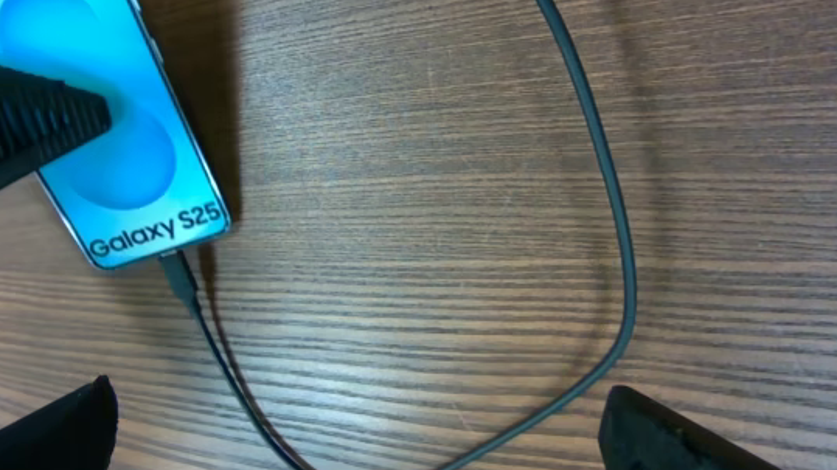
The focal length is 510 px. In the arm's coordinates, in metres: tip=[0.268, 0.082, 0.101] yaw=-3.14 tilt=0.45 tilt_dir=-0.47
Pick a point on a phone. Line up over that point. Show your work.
Phone: pixel (38, 6)
Spot straight below the gripper: (475, 254)
Gap right in the image ≈ -0.161 m
Gap up in the image ≈ 0.092 m
Image right, in the arm's axes = (cos(yaw), sin(yaw)) = (cos(-3.14), sin(-3.14)) = (-1.000, -0.002)
Image up, in the arm's axes = (-sin(yaw), cos(yaw)) = (0.002, -1.000)
Move = gap right · image right + gap up · image up = -0.161 · (-1.000, -0.002) + 0.092 · (0.002, -1.000) = (0.161, -0.092) m
Goal = tip + move = (0.268, 0.082) + (0.161, -0.092) = (0.429, -0.010) m
Distance to move = √(0.161² + (-0.092)²) = 0.185 m
Lined up already (within 0.02 m)? 0.185 ≥ 0.02, so no
